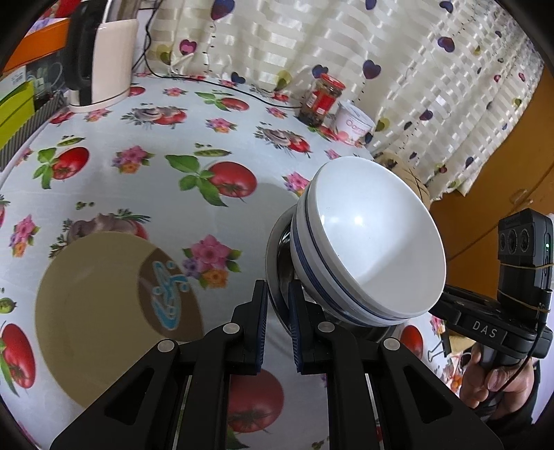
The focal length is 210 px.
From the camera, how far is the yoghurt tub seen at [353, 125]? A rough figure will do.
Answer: 0.45 m.
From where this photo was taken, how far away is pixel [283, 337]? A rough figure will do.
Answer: 0.18 m.
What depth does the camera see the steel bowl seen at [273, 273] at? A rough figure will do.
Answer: 0.13 m.
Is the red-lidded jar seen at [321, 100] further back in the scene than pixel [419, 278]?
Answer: Yes.
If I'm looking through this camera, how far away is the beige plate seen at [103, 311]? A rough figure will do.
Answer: 0.12 m.
